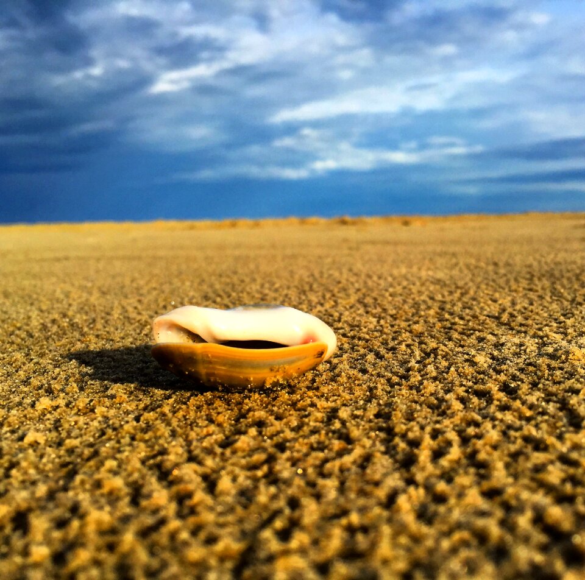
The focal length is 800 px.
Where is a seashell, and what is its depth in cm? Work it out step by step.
Pixel: (240, 344)
Edges: (152, 348), (335, 344)
Size in the image = √((335 − 152)² + (348 − 344)²) = 183 px
True size ≈ 2.5 cm
Distance from the camera = focal length × true size / size in the image = 800 × 2.5 / 183 = 10.9 cm
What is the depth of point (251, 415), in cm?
10.2
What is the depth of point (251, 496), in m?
0.085
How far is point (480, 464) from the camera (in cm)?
8.8
